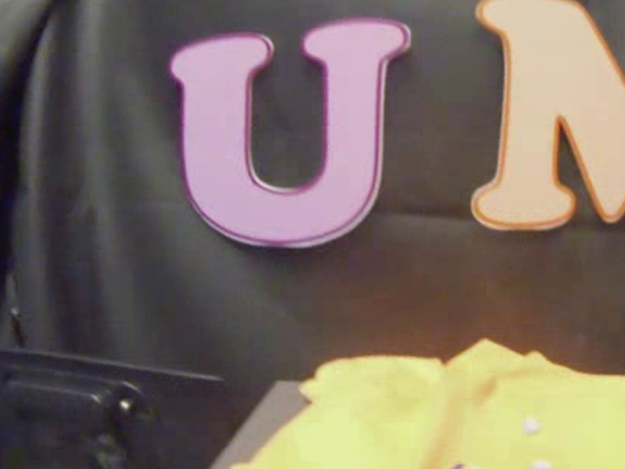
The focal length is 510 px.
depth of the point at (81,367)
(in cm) 39 centimeters.
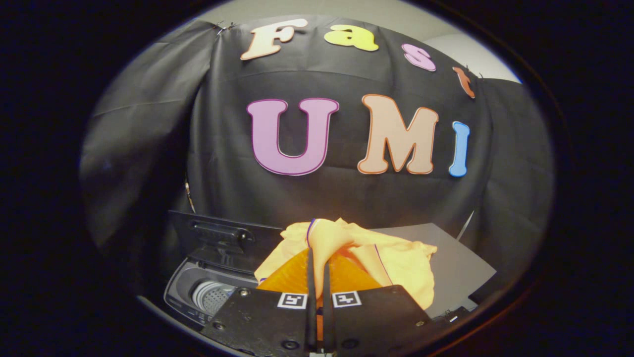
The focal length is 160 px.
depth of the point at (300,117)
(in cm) 47 centimeters.
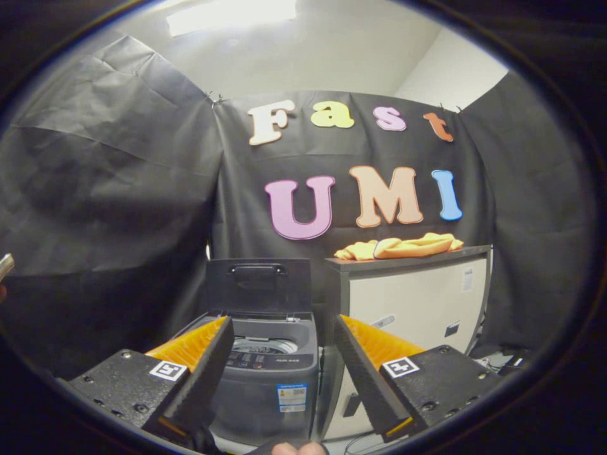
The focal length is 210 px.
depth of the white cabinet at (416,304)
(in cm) 32 centimeters.
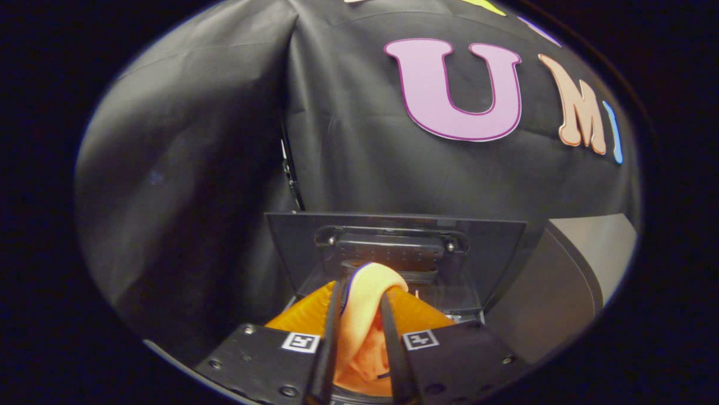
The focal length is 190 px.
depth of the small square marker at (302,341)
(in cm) 6 centimeters.
